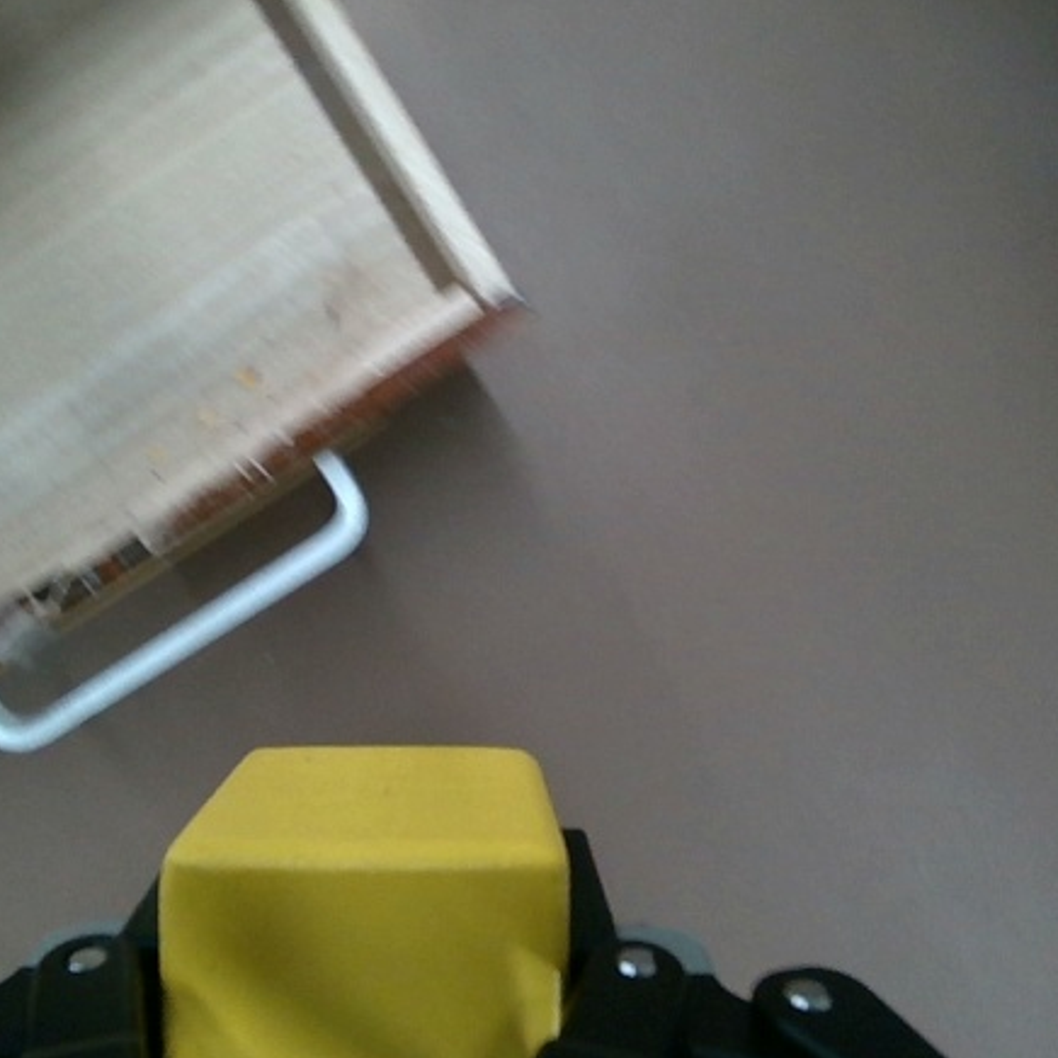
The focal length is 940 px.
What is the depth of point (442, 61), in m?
0.448
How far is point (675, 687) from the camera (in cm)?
47.5
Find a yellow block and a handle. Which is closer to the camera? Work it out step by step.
Yellow block: at (365, 899), depth ≈ 10.8 cm
Handle: at (3, 729), depth ≈ 33.6 cm
Comparison: 10.8 < 33.6
Answer: yellow block
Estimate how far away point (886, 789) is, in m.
0.476
